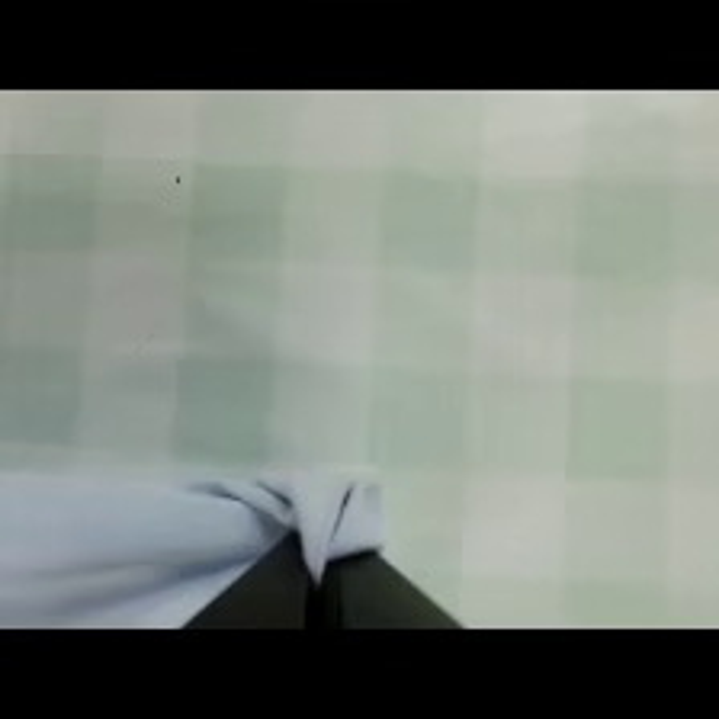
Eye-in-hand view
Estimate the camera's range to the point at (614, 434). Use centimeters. 30.0 cm.
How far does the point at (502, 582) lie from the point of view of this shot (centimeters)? 29.3 cm.
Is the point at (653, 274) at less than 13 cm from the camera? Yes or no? No.
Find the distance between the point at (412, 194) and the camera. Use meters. 0.309 m.
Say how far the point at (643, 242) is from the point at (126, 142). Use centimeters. 22.1 cm.
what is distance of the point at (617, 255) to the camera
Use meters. 0.305 m.
